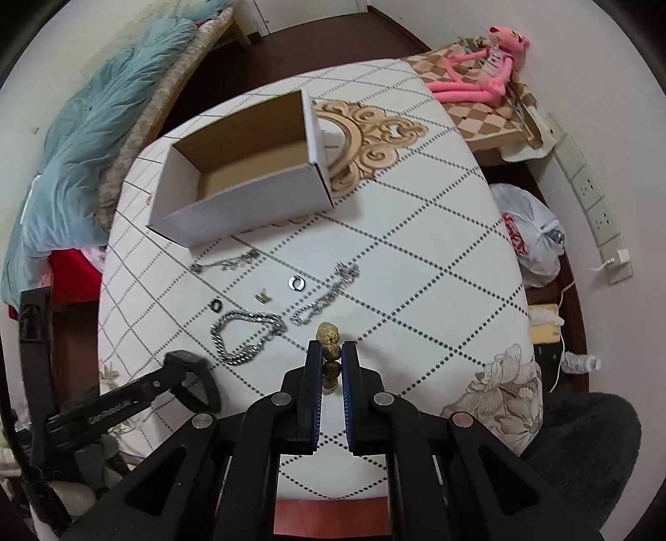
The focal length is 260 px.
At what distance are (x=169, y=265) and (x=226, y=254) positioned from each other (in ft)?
0.294

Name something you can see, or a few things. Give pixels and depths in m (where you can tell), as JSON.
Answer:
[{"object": "wooden bead bracelet", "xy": [328, 339]}, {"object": "white plastic bag", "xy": [532, 237], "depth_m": 0.423}, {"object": "open white cardboard box", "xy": [246, 175]}, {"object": "pink plush toy", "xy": [478, 70]}]

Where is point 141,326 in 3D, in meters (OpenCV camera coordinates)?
(-0.241, 0.055, 0.258)

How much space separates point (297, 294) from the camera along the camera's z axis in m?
0.223

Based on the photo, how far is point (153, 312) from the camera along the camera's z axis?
0.257 meters

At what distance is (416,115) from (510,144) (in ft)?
1.363

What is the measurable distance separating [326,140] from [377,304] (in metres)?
0.195

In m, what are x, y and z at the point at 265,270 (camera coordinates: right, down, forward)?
(-0.062, -0.012, 0.236)

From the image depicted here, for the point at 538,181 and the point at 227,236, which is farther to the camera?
the point at 538,181

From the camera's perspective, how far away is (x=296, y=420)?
0.070 m

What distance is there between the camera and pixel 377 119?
0.258m

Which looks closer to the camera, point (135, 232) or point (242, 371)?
point (242, 371)

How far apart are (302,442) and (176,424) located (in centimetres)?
25.1

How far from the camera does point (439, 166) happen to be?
226mm

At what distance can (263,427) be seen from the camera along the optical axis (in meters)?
0.062

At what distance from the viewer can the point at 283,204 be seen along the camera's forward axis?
0.218m

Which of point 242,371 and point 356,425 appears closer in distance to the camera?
point 356,425

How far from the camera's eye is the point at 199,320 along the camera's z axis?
23.9cm
